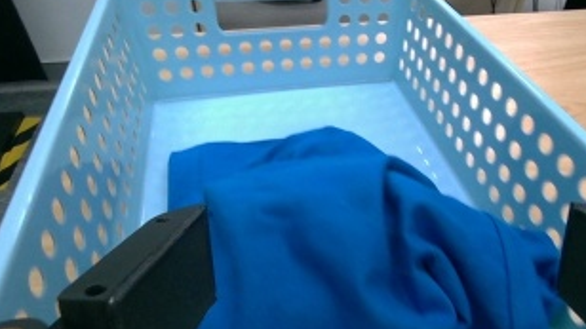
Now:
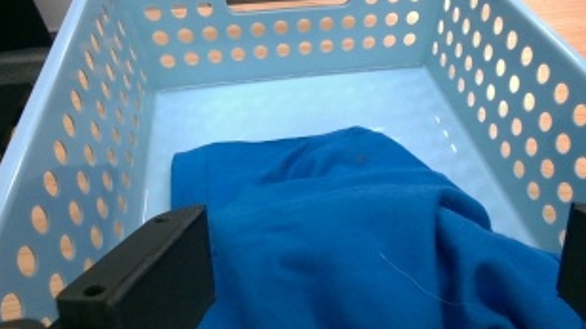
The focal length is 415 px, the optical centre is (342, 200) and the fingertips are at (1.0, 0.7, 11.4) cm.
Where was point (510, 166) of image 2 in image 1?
[463, 158]
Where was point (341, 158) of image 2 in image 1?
[316, 150]
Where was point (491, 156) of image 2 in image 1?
[449, 152]
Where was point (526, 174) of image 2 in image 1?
[475, 162]
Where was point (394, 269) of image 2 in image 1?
[352, 215]
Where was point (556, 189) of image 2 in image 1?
[498, 171]
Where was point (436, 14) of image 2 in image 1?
[401, 34]
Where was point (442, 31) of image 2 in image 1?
[406, 49]
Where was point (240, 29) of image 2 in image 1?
[230, 47]
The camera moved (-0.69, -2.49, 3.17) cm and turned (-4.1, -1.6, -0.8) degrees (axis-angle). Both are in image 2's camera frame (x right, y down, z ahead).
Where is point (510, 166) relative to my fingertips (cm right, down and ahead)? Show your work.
In image 1: (463, 158)
Lens distortion: small
Without the rotation = (463, 158) rotated by (4.1, 1.6, 0.8) degrees = (478, 129)
Shift in y = 129 − 166 = -37 px
Pixels from centre = 129 − 200 = -71 px
Depth = (focal length × move down − pixels from centre × move ahead) ÷ shift = (415 × (-2.49) − (-71) × 3.17) ÷ (-37) = (-1033.35 − (-225.07)) ÷ (-37) = -808.28 ÷ (-37) = 21.8 cm
Right of the camera = (x − centre x) × depth ÷ focal length = (510 − 342) × 21.8 ÷ 415 = 8.8 cm
Down from the camera = (y − centre y) × depth ÷ focal length = (166 − 200) × 21.8 ÷ 415 = -1.8 cm
From the fingertips = (right, down, depth) − fingertips = (8.8, -1.8, 21.8) − (1.0, 0.7, 11.4) = (7.8, -2.5, 10.4) cm
Between the fingers? no
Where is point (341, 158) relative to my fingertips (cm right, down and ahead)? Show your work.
In image 1: (316, 150)
Lens distortion: small
Without the rotation = (316, 150) rotated by (4.1, 1.6, 0.8) degrees = (328, 119)
Shift in y = 119 − 158 = -39 px
Pixels from centre = 119 − 200 = -81 px
Depth = (focal length × move down − pixels from centre × move ahead) ÷ shift = (415 × (-2.49) − (-81) × 3.17) ÷ (-39) = (-1033.35 − (-256.77)) ÷ (-39) = -776.58 ÷ (-39) = 19.9 cm
Right of the camera = (x − centre x) × depth ÷ focal length = (341 − 342) × 19.9 ÷ 415 = 0.0 cm
Down from the camera = (y − centre y) × depth ÷ focal length = (158 − 200) × 19.9 ÷ 415 = -2.0 cm
From the fingertips = (right, down, depth) − fingertips = (0.0, -2.0, 19.9) − (1.0, 0.7, 11.4) = (-1.0, -2.7, 8.5) cm
Between the fingers? no
